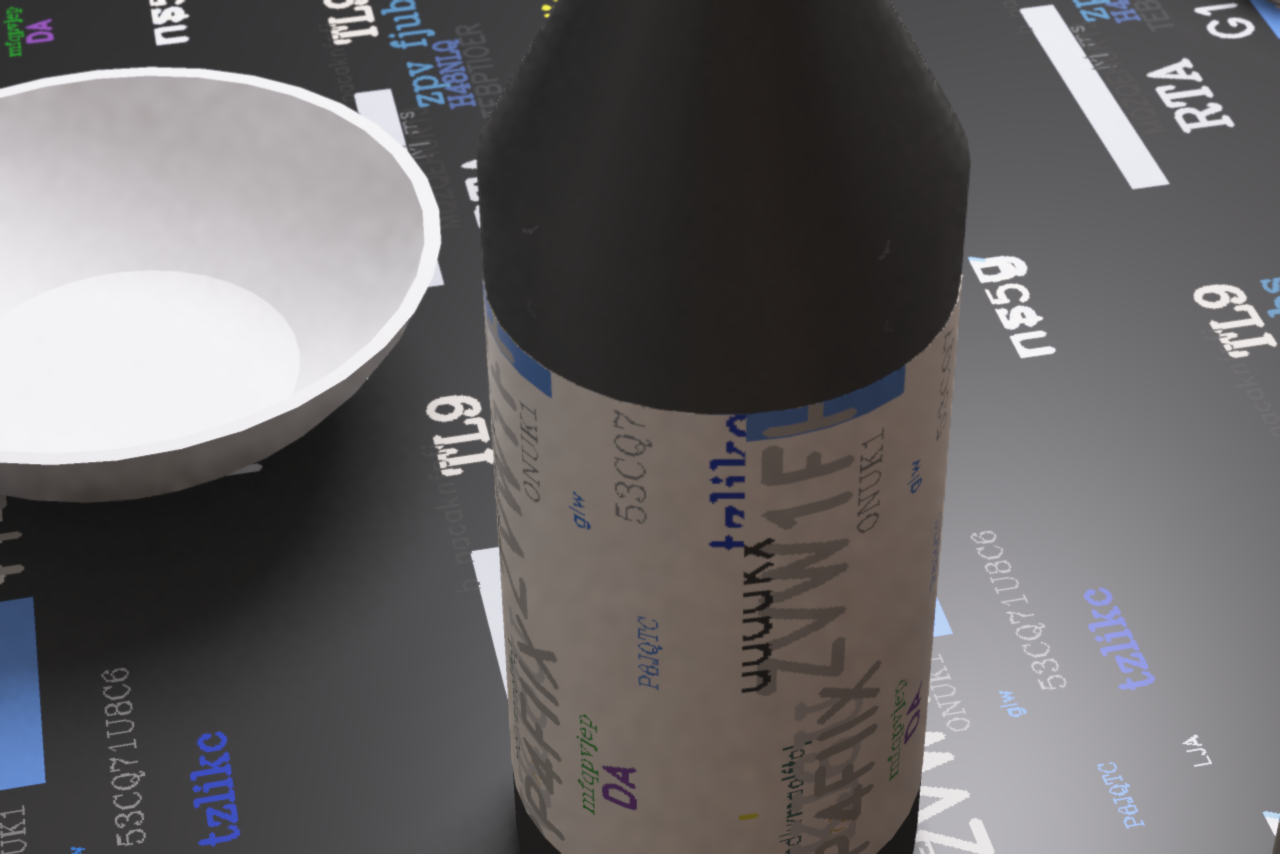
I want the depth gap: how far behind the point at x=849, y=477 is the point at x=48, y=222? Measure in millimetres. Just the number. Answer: 192
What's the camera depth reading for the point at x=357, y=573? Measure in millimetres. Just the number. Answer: 484
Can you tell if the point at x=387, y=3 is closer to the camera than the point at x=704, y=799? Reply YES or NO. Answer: NO.
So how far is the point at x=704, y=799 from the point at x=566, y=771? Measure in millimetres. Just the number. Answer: 23
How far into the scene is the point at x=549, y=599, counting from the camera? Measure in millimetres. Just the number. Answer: 379
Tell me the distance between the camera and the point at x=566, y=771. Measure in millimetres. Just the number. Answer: 399
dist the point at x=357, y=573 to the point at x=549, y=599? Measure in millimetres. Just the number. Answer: 112
